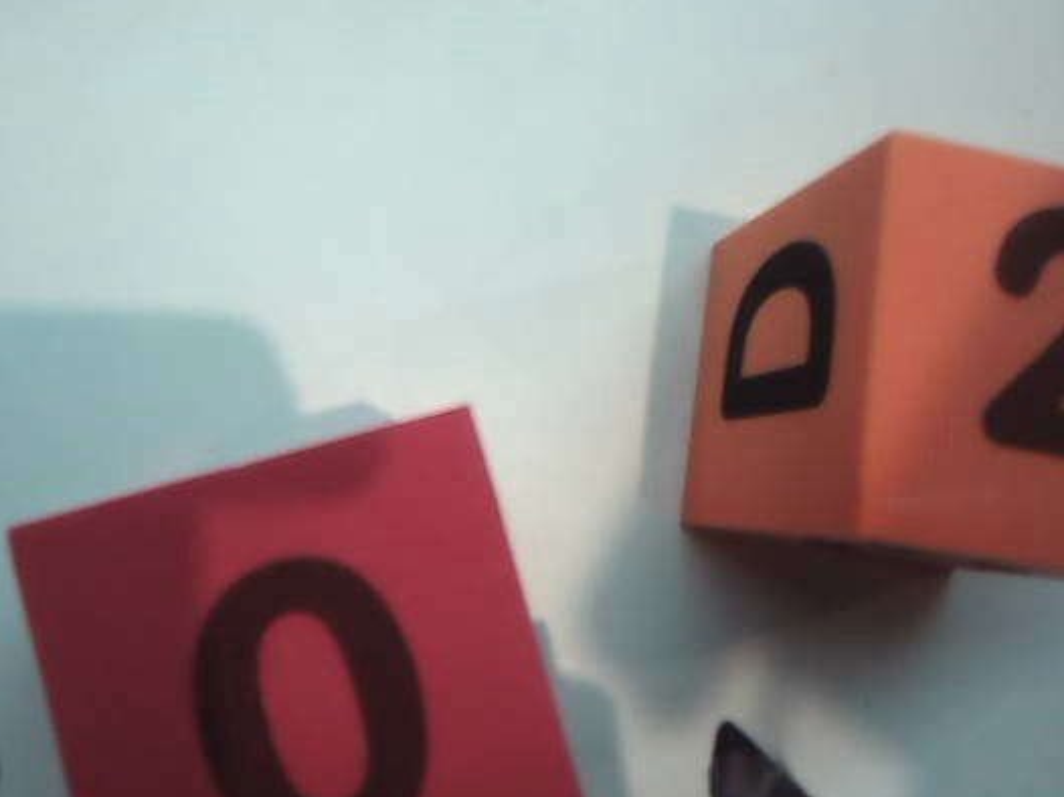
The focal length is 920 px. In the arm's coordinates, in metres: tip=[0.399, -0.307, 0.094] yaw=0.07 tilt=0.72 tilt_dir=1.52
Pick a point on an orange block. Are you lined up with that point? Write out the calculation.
Orange block: pixel (874, 375)
Where the gripper would land if lowered vertically: (346, 753)
Offset right in the picture ≈ 0.061 m
Offset up in the picture ≈ 0.043 m
Picture right, in the arm's axes = (cos(yaw), sin(yaw)) = (cos(0.07), sin(0.07)) = (0.998, 0.070)
Picture up, in the arm's axes = (-sin(yaw), cos(yaw)) = (-0.070, 0.998)
Move = offset right * picture right + offset up * picture up = 0.061 * (0.998, 0.070) + 0.043 * (-0.070, 0.998) = (0.058, 0.047) m
Target = tip + move = (0.399, -0.307) + (0.058, 0.047) = (0.457, -0.260) m
Distance to move = sqrt(0.058^2 + 0.047^2) = 0.075 m
Lined up (within 0.02 m)? 0.075 >= 0.02, so no
